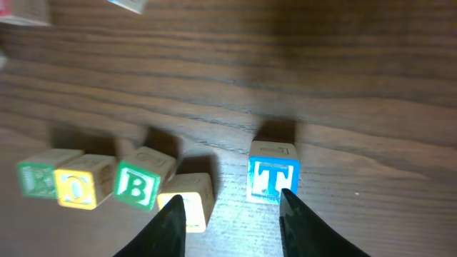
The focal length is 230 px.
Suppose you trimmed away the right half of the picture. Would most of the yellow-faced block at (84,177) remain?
yes
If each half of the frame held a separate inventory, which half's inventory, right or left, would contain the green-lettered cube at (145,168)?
left
